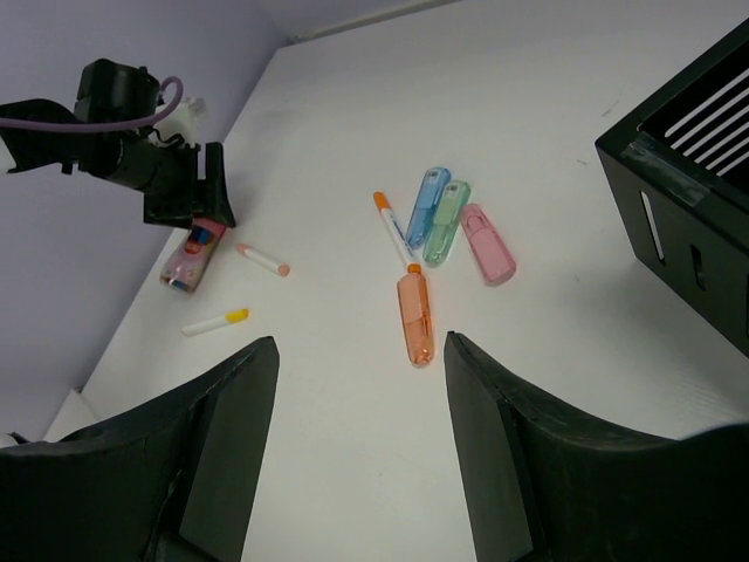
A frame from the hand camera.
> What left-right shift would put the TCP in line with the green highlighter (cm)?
right 8.0
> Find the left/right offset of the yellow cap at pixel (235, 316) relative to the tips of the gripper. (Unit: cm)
left 16.4
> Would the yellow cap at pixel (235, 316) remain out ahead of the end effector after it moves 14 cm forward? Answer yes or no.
Yes.
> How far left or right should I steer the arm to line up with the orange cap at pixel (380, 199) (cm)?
right 1.1
